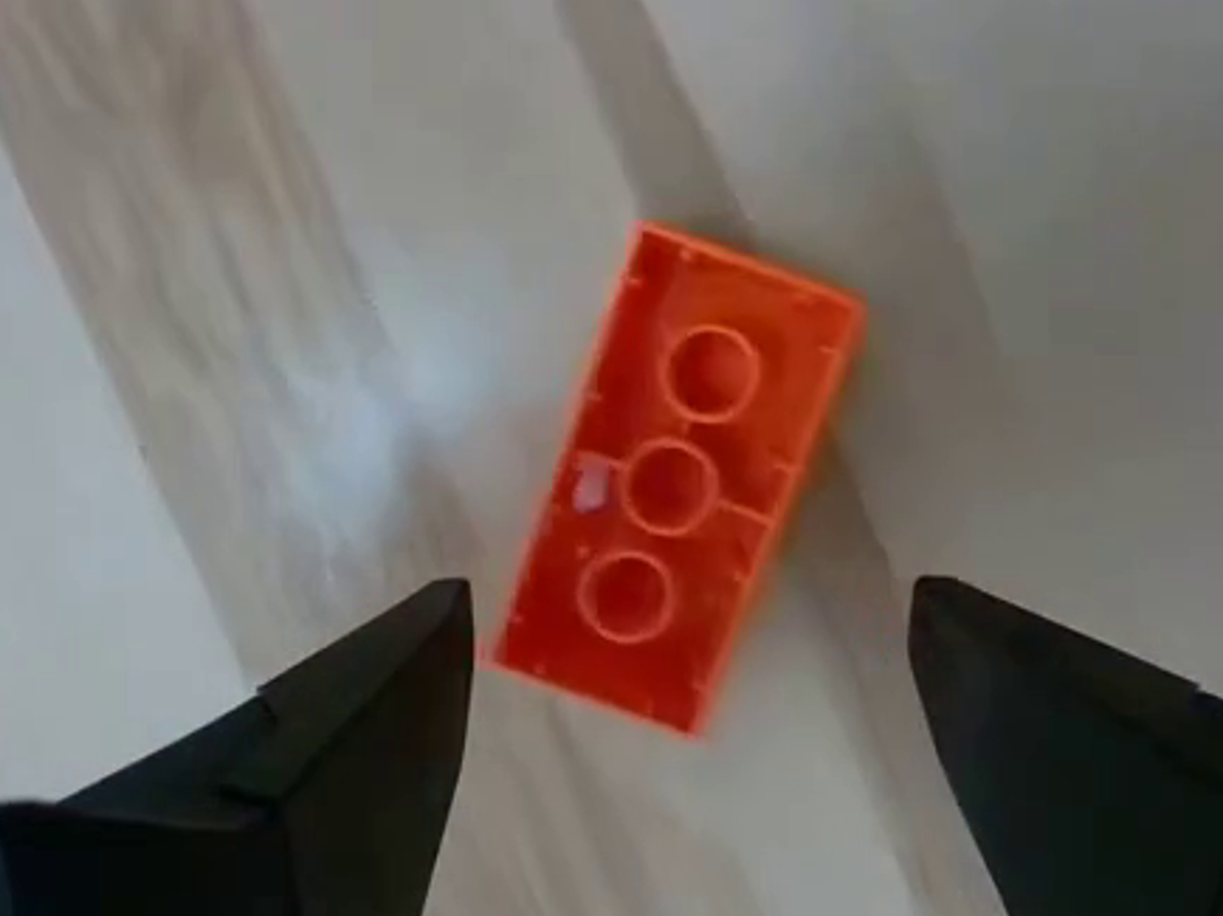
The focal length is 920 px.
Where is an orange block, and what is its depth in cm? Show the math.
Pixel: (677, 472)
Edges: (601, 703), (758, 260)
Size in the image = sqrt((758 - 601)^2 + (703 - 260)^2) = 470 px
Physical size: about 6.3 cm
Distance from the camera = focal length * physical size / size in the image = 920 * 6.3 / 470 = 12.3 cm
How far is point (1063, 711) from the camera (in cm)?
7.6
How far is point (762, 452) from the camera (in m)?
0.119
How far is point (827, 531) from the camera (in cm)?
14.3
